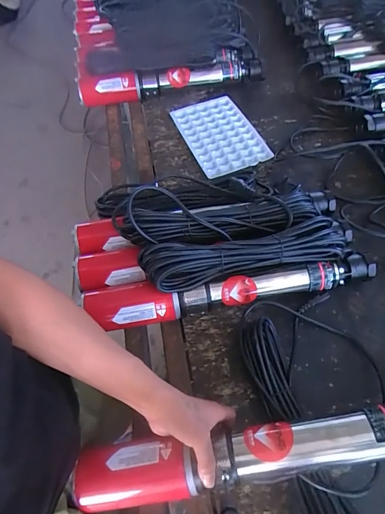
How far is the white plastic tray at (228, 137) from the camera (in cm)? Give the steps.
Edges: (169, 112), (274, 155)
Actual span: about 28.9 cm
Span in pixels = sqrt((274 - 169)^2 + (155 - 112)^2) = 113 px
Focal length: about 330 px
Depth = focal length * actual span / span in pixels = 330 * 28.9 / 113 = 84.4 cm
